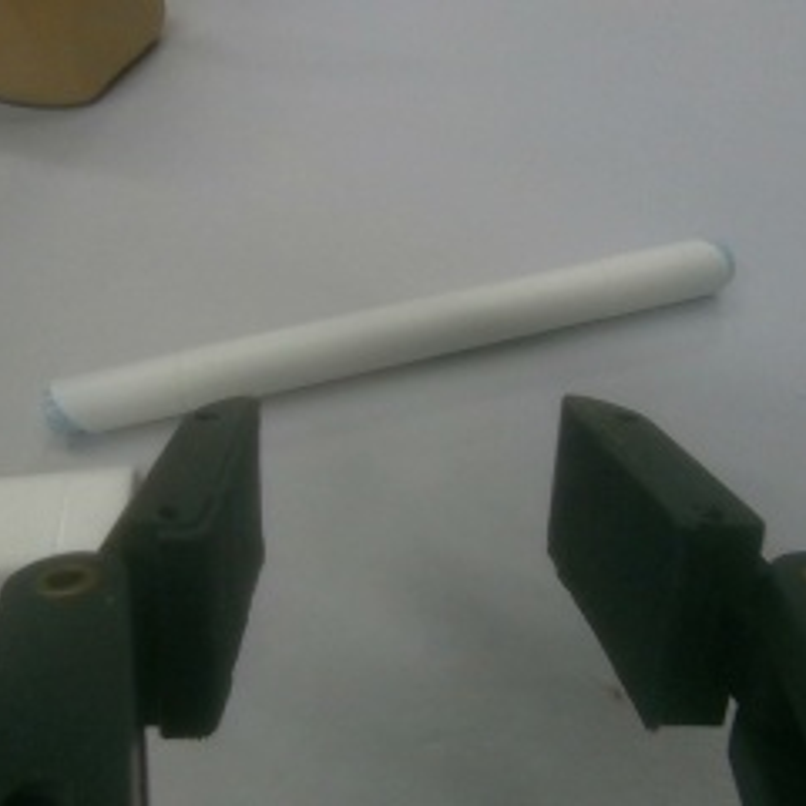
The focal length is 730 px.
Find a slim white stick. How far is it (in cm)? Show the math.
Pixel: (324, 350)
Opposite edges: (48, 412), (729, 259)
Size in the image = √((729 − 48)² + (412 − 259)²) = 698 px
Physical size ≈ 14.3 cm
Depth = focal length × physical size ÷ size in the image = 730 × 14.3 ÷ 698 = 15.0 cm
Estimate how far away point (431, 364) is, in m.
0.16
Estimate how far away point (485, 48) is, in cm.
22.7
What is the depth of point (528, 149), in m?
0.20
